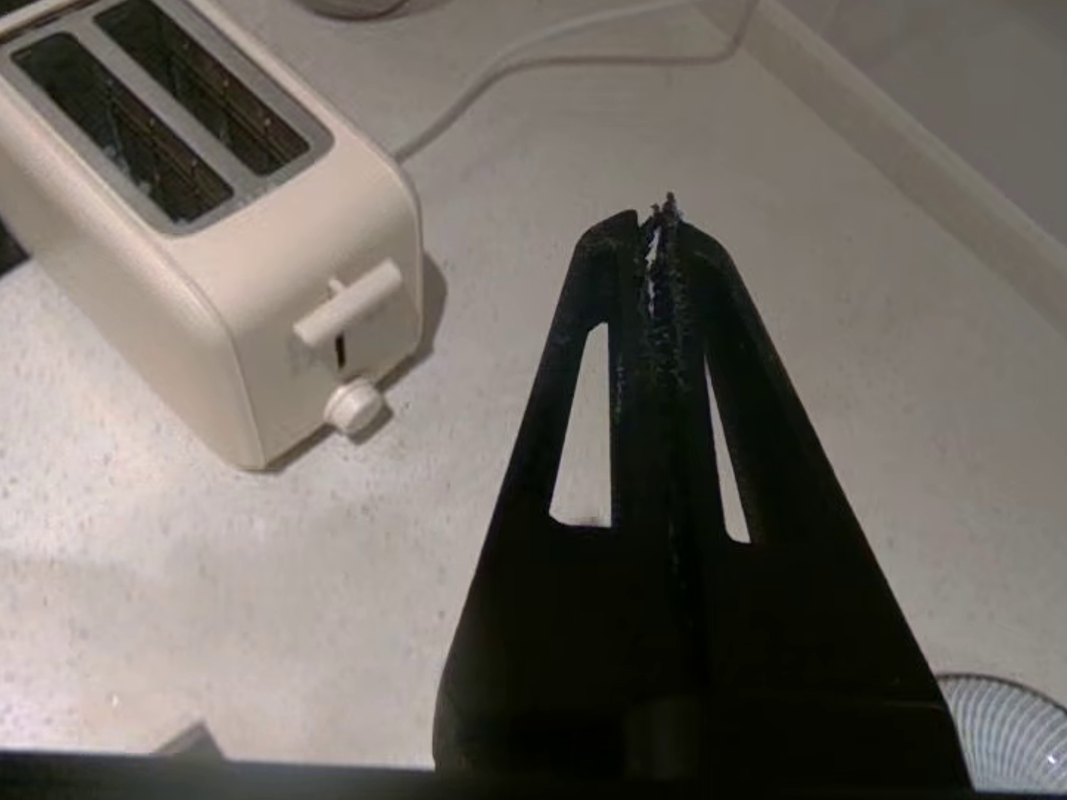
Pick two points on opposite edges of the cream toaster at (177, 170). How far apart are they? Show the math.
Actual span ≈ 25.2 cm
Endpoints: (27, 7), (379, 389)
Apparent span = √((379 − 27)² + (389 − 7)²) = 519 px
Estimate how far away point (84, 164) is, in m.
0.41
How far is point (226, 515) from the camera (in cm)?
49.8
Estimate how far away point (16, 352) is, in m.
0.53
